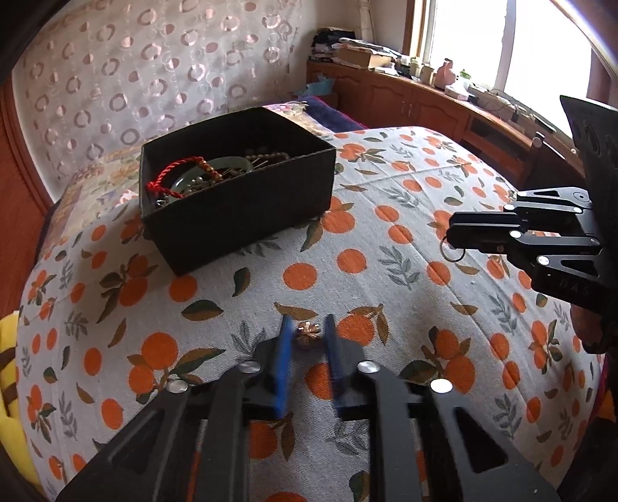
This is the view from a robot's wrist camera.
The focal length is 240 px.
Check which of the point at [351, 349] and the point at [428, 138] is farther from the camera.
The point at [428, 138].
Judging from the image, how far is the point at [326, 238] from the point at [351, 349]? No need to be exact.
Approx. 10 centimetres.
What's the camera's distance to the point at [326, 238]? No need to be exact.
Approx. 17 centimetres.
Estimate the distance from the camera to the point at [366, 398]. No need to be exact.
Approx. 7 centimetres.
